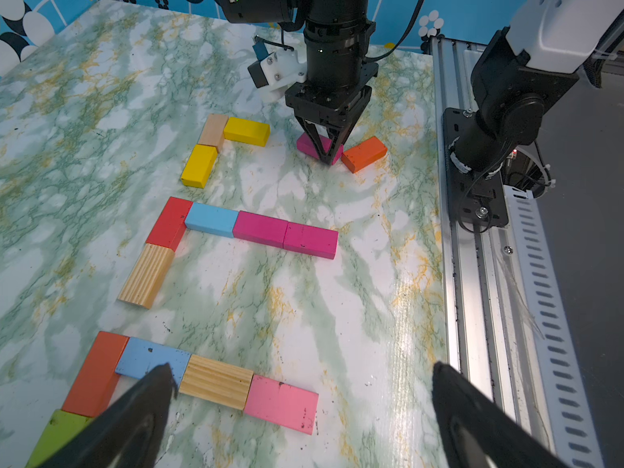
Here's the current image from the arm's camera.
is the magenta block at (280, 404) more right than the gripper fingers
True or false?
False.

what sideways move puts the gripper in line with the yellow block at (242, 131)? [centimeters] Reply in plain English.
7.7 centimeters to the left, more or less.

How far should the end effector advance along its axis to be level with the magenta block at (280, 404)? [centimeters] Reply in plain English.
Estimated 8.0 centimeters.

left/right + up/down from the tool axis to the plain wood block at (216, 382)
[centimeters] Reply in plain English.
Shift it 7.1 centimeters to the left and 13.6 centimeters down.

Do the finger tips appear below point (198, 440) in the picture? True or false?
False.

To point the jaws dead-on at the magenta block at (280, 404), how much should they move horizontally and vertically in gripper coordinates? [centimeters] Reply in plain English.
The sideways and vertical offset from the gripper's axis to the magenta block at (280, 404) is 1.4 centimeters to the left and 14.6 centimeters down.

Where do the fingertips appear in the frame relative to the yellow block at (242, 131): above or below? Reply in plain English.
In the frame, the fingertips are below the yellow block at (242, 131).

